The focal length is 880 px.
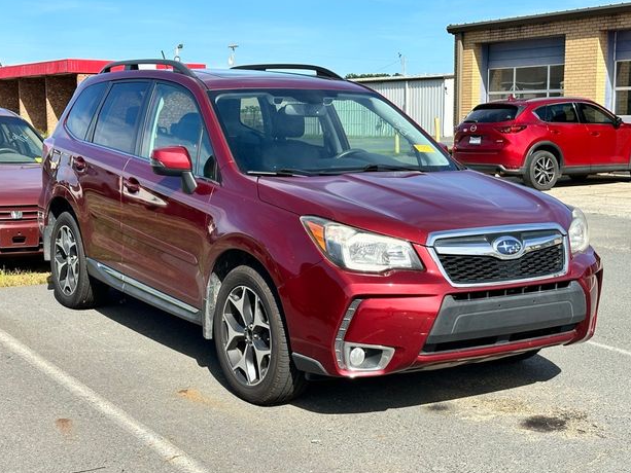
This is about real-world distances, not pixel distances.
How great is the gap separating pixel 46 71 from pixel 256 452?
3960 cm

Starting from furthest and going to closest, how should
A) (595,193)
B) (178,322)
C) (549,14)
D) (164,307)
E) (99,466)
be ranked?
(549,14) > (595,193) > (178,322) > (164,307) > (99,466)

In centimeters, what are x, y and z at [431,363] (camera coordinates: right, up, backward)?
(57, -62, -433)

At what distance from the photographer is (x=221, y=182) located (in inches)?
198

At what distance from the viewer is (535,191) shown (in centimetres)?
519

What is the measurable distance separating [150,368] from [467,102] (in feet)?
76.0

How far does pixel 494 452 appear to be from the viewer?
4109mm

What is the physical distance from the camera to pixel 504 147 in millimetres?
16909

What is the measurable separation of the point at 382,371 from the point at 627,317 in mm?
3333

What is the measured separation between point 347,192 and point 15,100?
49.6m

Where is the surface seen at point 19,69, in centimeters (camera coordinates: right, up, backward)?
(-1511, 853, -4501)

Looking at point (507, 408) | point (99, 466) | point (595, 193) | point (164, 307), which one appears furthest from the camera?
point (595, 193)

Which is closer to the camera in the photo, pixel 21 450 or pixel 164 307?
pixel 21 450

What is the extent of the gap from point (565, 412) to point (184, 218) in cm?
242

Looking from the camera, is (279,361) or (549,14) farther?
(549,14)

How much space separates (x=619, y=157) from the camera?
732 inches

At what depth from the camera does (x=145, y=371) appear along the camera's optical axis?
5.46m

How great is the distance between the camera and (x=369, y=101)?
6.21m

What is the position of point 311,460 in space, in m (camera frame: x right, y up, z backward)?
(-0.02, -1.03, -4.04)

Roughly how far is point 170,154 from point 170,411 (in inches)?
57.9

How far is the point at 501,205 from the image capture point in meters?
4.69

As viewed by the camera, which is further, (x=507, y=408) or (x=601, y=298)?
(x=601, y=298)

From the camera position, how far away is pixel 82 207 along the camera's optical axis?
6660 millimetres
